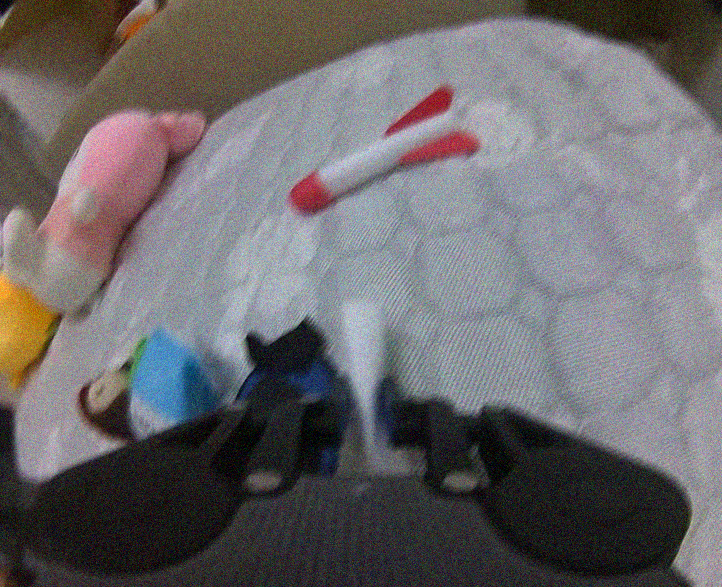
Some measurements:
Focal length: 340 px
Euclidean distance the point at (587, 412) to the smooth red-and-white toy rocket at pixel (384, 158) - 24.9 cm
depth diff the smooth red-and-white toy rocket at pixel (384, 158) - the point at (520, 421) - 19.6 cm
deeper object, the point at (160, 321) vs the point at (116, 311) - The point at (116, 311)
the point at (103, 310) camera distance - 41.7 cm
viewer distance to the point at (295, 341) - 20.1 cm
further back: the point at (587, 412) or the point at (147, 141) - The point at (147, 141)
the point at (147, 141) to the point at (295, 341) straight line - 52.8 cm
